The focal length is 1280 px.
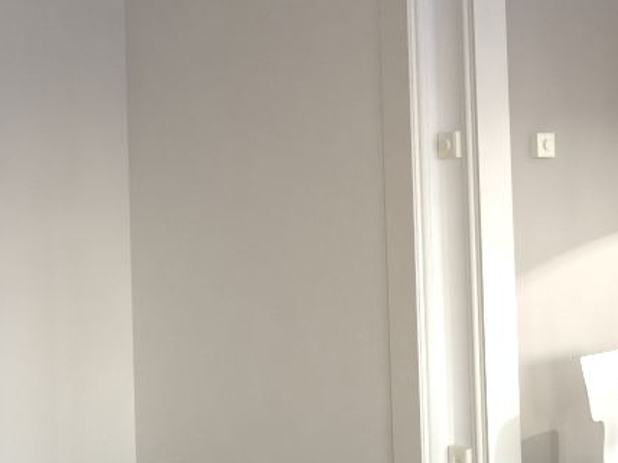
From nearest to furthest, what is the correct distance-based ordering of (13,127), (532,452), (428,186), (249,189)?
(428,186)
(532,452)
(249,189)
(13,127)

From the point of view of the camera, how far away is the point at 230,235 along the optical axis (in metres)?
5.13

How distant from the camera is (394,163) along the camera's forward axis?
14.0 feet

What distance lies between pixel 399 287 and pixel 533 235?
1.87 feet

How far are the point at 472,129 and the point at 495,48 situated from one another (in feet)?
0.93

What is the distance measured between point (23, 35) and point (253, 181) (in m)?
1.32

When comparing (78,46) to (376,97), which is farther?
(78,46)

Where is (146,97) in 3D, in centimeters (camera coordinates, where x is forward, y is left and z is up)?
(564, 72, 60)

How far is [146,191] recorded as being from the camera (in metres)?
5.67

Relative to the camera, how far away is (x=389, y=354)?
4355 millimetres

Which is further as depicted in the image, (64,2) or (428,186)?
(64,2)

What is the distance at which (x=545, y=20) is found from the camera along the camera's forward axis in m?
4.56

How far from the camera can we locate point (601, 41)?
15.5ft

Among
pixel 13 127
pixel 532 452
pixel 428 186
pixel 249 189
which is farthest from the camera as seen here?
pixel 13 127

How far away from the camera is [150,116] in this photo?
18.4 ft

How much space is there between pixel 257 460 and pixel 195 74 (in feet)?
5.22

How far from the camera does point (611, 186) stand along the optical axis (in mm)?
4763

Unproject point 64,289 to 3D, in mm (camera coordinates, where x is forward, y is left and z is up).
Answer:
(5619, 1076, -252)

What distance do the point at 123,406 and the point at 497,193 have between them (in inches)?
92.0

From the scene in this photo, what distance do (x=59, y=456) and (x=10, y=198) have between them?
3.77 feet

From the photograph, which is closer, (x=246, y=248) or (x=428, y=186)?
(x=428, y=186)

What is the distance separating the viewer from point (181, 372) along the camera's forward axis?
18.0 ft

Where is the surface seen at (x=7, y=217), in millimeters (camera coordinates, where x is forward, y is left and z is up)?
(5458, 1291, 62)
